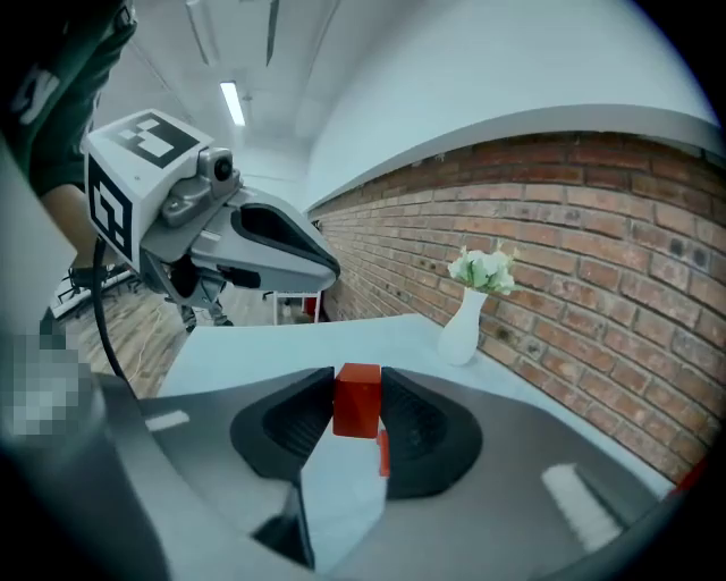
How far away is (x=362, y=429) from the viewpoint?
3.94 inches

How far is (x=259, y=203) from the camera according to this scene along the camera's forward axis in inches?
4.58

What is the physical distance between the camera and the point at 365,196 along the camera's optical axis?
1183 mm

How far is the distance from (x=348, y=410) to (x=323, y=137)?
2.93 meters

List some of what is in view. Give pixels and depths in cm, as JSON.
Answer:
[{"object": "red block", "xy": [357, 401], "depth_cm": 10.2}]

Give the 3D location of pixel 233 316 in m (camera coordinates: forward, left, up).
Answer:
(1.804, 1.531, -0.341)

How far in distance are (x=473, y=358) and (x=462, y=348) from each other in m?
0.10

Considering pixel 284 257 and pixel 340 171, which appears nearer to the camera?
pixel 284 257

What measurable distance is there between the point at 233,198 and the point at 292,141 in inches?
173.32

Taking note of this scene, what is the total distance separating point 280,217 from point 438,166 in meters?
0.77

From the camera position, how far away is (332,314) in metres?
1.83

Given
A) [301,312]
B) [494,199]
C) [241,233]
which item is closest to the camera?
[241,233]

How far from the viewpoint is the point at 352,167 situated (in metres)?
1.07

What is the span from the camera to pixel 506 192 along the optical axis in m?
0.39

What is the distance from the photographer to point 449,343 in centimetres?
41.8

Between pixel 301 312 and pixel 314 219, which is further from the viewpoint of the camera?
pixel 314 219

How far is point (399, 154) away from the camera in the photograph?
63.3 centimetres

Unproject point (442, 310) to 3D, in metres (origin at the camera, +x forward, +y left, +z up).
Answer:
(0.619, -0.316, -0.086)
